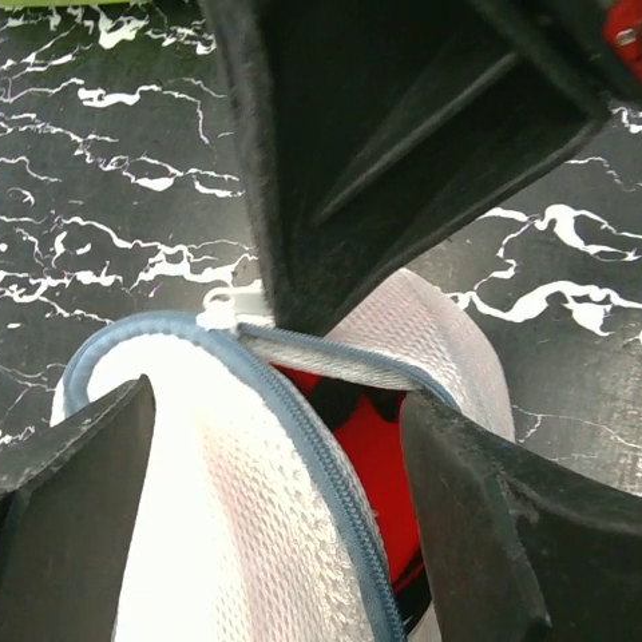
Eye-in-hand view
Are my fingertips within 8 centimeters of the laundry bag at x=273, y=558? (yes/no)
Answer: yes
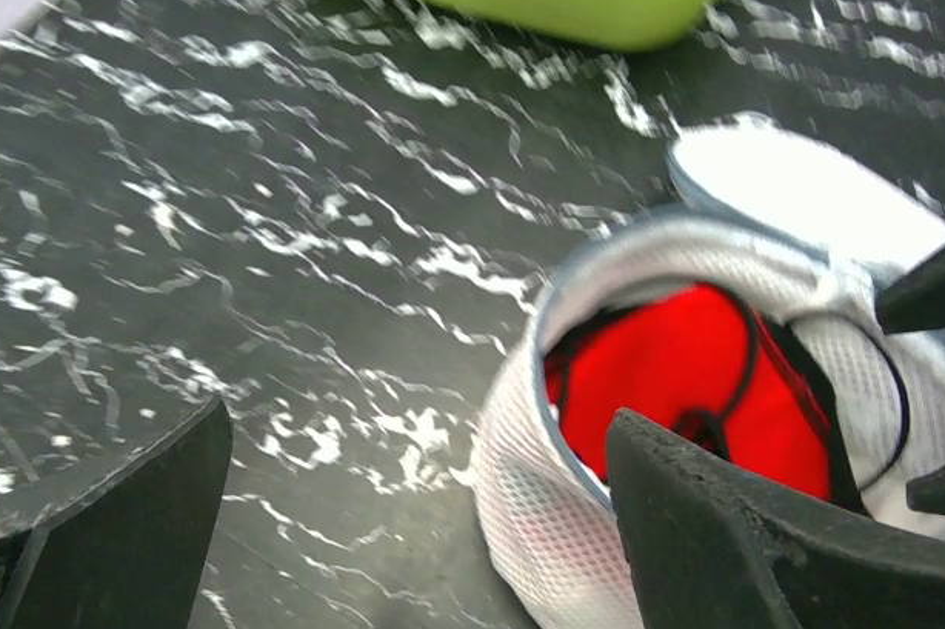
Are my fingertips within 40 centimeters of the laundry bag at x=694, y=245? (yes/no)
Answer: yes
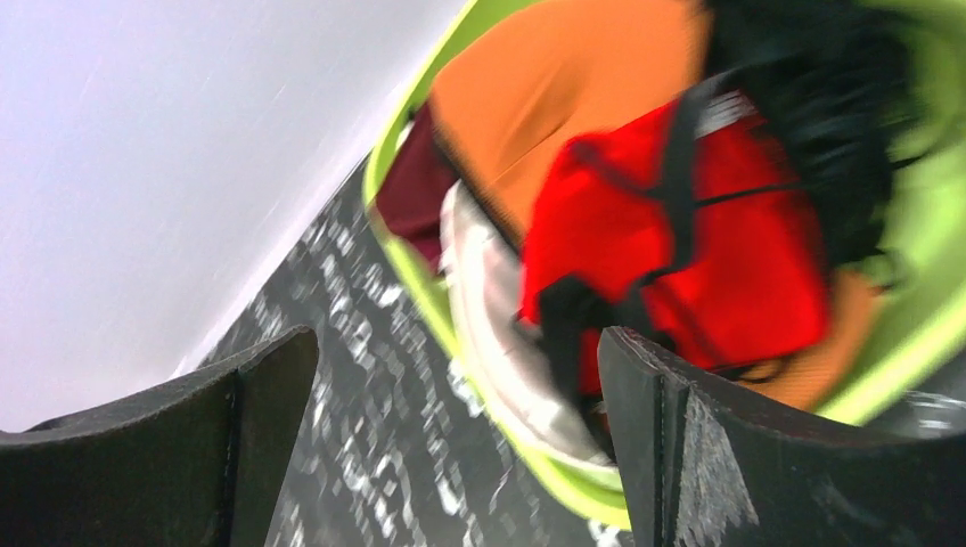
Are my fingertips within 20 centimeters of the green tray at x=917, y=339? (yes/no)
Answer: yes
